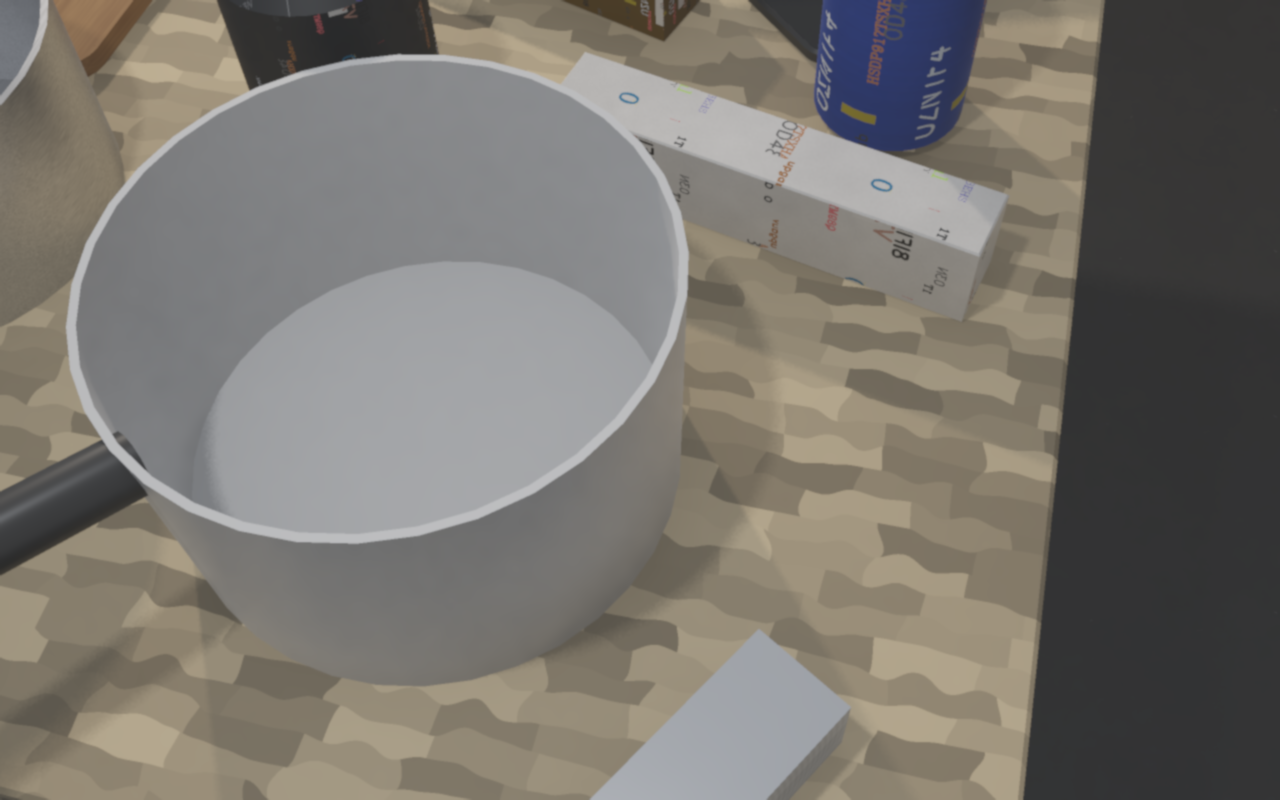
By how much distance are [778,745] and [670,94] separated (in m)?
0.284

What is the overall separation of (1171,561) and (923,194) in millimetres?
1028

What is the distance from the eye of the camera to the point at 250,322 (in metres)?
0.554

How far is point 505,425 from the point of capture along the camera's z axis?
53.8cm

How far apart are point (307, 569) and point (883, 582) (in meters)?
0.212

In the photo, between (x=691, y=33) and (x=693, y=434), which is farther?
(x=691, y=33)

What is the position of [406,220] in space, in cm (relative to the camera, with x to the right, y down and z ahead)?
(-9.6, -7.4, 56.2)

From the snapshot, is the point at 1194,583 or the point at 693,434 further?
the point at 1194,583

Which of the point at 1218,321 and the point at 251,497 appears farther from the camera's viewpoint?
the point at 1218,321

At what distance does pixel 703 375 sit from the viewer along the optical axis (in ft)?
1.814

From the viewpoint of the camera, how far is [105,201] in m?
0.600

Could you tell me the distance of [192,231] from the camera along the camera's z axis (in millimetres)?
501

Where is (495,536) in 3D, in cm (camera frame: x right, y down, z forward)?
(-4.3, 4.0, 40.2)

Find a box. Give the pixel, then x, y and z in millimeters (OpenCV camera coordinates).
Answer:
(806,190), at (67, -84, 548)

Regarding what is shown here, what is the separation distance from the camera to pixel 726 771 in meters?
0.429

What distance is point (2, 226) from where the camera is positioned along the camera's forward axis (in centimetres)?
54.5

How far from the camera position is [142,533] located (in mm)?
520

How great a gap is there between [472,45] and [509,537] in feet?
1.111
